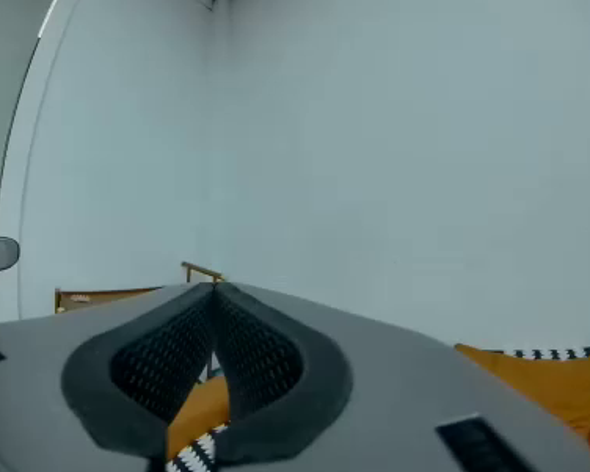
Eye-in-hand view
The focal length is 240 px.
Input: Give me the depth of the surface at (240, 196). Measure in inches. No need to be exact.
Output: 49in.
Input: Please tell me the depth of the surface at (112, 74) as seen from the camera. Measure in inches. No need to be exact.
Output: 29in.
Input: distance the surface at (29, 65) and the surface at (367, 99)
Measure in inches. No need to be exact.
Output: 67in.
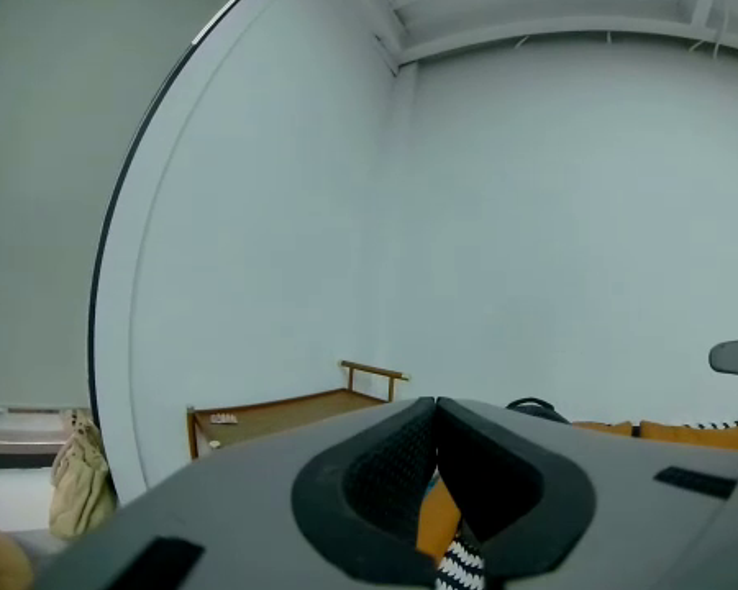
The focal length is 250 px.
Input: Give me the depth of the surface at (638, 112). Measure in inches. No need to be exact.
Output: 22in.
Input: Please tell me the depth of the surface at (592, 218) as seen from the camera. Measure in inches. No need to be exact.
Output: 29in.
Input: distance the surface at (592, 218) and the surface at (438, 189)
Measure in inches. No need to be exact.
Output: 30in.
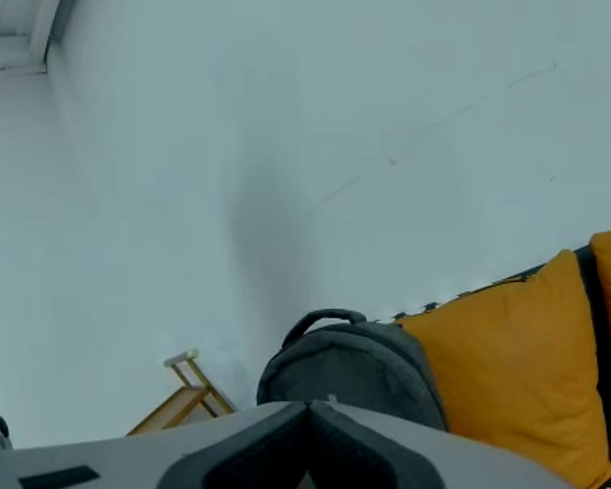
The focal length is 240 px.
Input: Give me the depth of the surface at (113, 383). Measure in inches. No need to be exact.
Output: 25in.
Input: Please tell me the depth of the surface at (221, 116) as seen from the camera. Measure in inches. No need to be exact.
Output: 21in.
Input: distance the surface at (221, 116) and the surface at (91, 220)
Measure in inches. No need to be exact.
Output: 32in.
